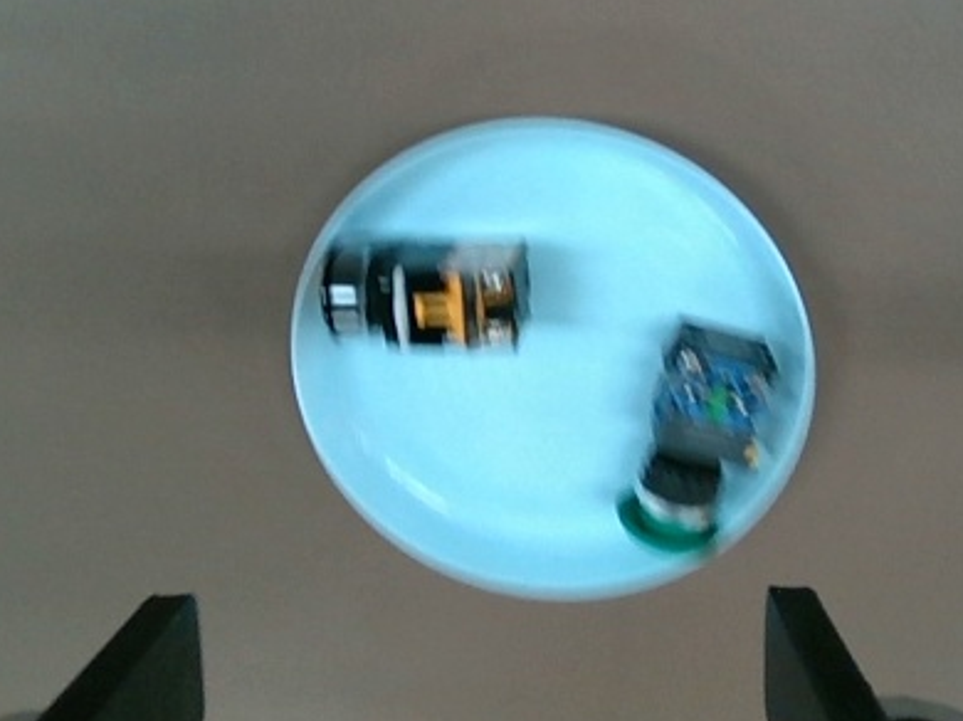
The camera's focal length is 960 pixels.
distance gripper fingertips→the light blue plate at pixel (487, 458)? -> roughly 202 mm
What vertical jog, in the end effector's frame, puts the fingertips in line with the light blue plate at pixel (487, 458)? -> down: 35 mm
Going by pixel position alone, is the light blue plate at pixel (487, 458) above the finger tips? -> yes
